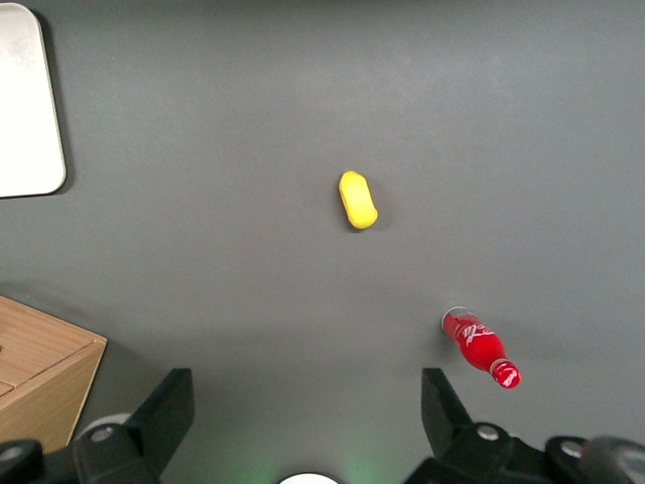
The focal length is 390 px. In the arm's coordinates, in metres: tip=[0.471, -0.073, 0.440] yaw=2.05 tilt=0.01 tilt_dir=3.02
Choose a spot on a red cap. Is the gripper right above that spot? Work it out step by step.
Red cap: pixel (505, 372)
Going straight down, the gripper lands at: (320, 242)
Offset right in the picture: about 0.208 m
Offset up in the picture: about -0.132 m
Picture right, in the arm's axes = (cos(yaw), sin(yaw)) = (cos(2.05), sin(2.05)) = (-0.461, 0.887)
Picture up, in the arm's axes = (-sin(yaw), cos(yaw)) = (-0.887, -0.461)
Move = offset right * picture right + offset up * picture up = 0.208 * (-0.461, 0.887) + (-0.132) * (-0.887, -0.461) = (0.021, 0.245) m
Target = tip + move = (0.471, -0.073) + (0.021, 0.245) = (0.492, 0.172) m
Distance to move = sqrt(0.021^2 + 0.245^2) = 0.246 m
Lined up (within 0.02 m)? 0.246 >= 0.02, so no
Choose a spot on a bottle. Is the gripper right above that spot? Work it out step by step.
Bottle: pixel (482, 348)
Going straight down, the gripper lands at: (320, 242)
Offset right in the picture: about 0.202 m
Offset up in the picture: about -0.124 m
Picture right, in the arm's axes = (cos(yaw), sin(yaw)) = (cos(2.05), sin(2.05)) = (-0.461, 0.887)
Picture up, in the arm's axes = (-sin(yaw), cos(yaw)) = (-0.887, -0.461)
Move = offset right * picture right + offset up * picture up = 0.202 * (-0.461, 0.887) + (-0.124) * (-0.887, -0.461) = (0.017, 0.236) m
Target = tip + move = (0.471, -0.073) + (0.017, 0.236) = (0.488, 0.163) m
Distance to move = sqrt(0.017^2 + 0.236^2) = 0.237 m
Lined up (within 0.02 m)? 0.237 >= 0.02, so no
